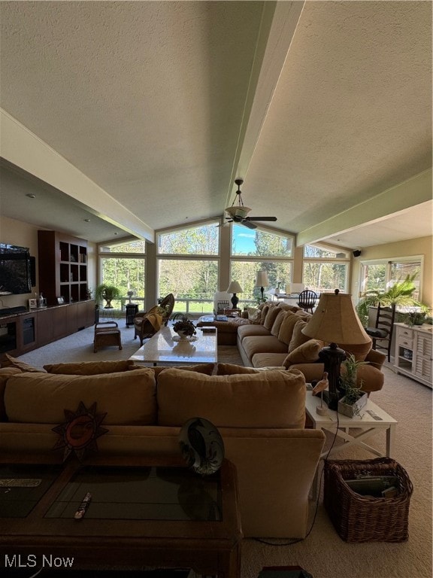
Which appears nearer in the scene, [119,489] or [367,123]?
[119,489]

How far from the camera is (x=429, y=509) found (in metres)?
1.73

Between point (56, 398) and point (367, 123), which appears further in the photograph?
point (367, 123)

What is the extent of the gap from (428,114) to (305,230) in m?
5.35

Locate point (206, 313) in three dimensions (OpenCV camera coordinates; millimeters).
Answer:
(-324, 780, 8461)

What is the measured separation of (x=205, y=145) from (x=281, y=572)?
3970 mm

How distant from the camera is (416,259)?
17.3ft

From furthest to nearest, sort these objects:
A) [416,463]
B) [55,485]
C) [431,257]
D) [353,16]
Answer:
[431,257], [416,463], [353,16], [55,485]

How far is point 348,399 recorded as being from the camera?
1835 mm

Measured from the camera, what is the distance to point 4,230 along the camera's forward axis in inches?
193

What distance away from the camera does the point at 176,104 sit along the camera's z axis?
248cm

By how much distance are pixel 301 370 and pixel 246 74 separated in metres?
2.63

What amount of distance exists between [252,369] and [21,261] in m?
5.16

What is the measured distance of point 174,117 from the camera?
2693 millimetres

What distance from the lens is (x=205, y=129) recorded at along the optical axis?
3.12m

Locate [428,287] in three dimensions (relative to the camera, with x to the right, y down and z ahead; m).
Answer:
(3.90, -0.03, 4.86)

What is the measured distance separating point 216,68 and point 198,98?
1.29 feet

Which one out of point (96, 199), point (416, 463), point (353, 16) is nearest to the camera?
point (353, 16)

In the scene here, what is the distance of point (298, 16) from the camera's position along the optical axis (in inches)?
58.7

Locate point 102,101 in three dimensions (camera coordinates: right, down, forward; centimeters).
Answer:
(-94, -155, 220)

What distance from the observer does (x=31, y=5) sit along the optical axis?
55.2 inches

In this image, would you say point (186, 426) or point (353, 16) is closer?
point (186, 426)

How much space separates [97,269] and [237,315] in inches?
194
